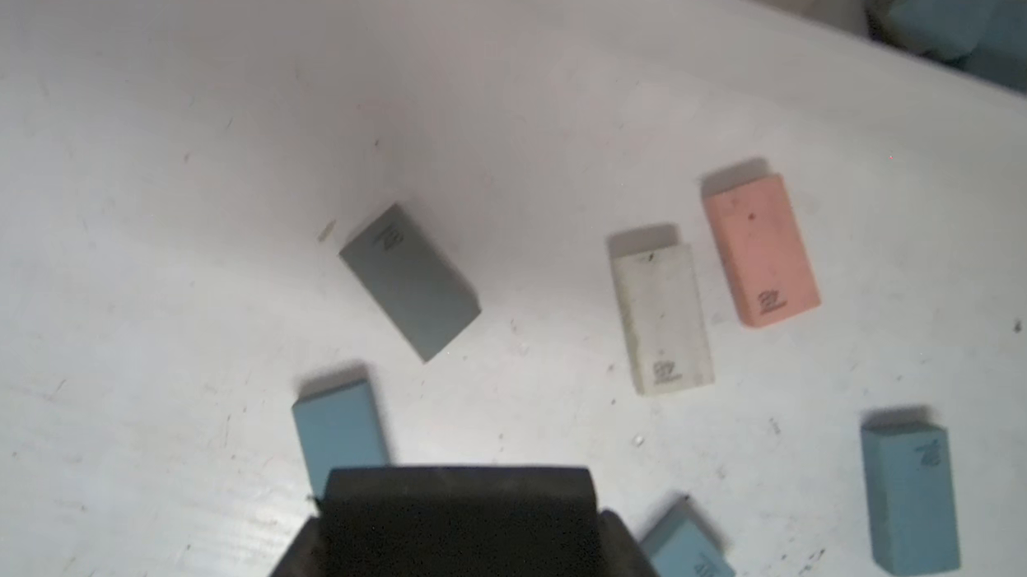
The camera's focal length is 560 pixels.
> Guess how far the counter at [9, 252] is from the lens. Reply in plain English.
Roughly 181 mm from the viewpoint.
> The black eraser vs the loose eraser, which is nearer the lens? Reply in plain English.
The black eraser, by the look of it.
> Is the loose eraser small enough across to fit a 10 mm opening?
no
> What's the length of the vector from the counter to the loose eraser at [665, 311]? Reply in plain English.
The distance is about 216 mm.
